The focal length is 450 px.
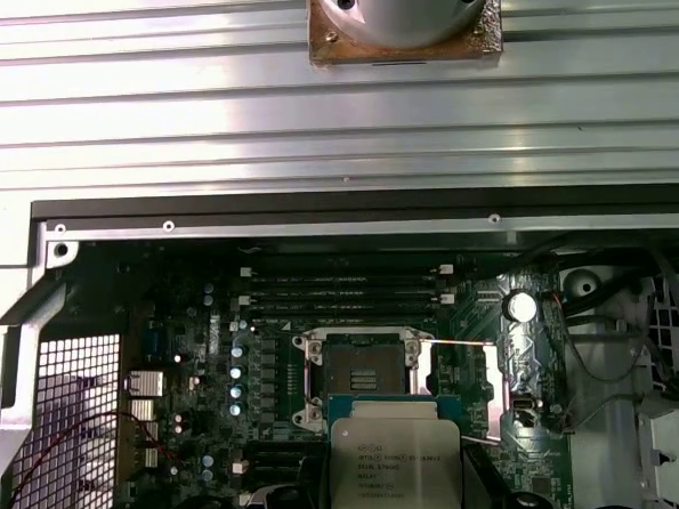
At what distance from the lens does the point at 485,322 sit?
1.067ft

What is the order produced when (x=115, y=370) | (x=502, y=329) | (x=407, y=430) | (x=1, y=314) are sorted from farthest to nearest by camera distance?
1. (x=502, y=329)
2. (x=115, y=370)
3. (x=1, y=314)
4. (x=407, y=430)

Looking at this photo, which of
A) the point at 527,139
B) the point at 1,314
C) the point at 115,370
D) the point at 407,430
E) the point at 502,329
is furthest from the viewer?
the point at 527,139

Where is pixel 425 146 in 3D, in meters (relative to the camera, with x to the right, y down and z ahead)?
(0.069, -0.087, 0.363)

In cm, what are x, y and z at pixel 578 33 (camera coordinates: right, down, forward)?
(19.5, -18.1, 36.4)

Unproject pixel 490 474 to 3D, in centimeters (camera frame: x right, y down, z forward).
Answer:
(4.0, 5.8, 11.9)

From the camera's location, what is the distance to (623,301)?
1.104 ft

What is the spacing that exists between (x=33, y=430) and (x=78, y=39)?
0.346m

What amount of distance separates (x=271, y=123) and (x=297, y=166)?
4.3 centimetres

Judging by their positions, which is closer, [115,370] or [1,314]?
[1,314]

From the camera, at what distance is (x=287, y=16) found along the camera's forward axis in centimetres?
38.5

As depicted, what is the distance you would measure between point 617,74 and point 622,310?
0.619 ft

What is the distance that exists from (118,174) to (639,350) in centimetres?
43.1

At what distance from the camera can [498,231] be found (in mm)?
184

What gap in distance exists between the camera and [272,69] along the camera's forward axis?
38.0cm

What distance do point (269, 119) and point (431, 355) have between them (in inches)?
9.02

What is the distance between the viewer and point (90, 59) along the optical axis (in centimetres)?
39.6

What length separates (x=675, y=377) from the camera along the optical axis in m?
0.293

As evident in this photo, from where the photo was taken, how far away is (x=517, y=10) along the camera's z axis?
0.370 m

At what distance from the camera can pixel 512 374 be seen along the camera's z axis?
32.0 cm

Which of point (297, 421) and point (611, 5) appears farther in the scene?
point (611, 5)

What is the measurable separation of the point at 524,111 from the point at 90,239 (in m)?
0.324

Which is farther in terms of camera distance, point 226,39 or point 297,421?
point 226,39
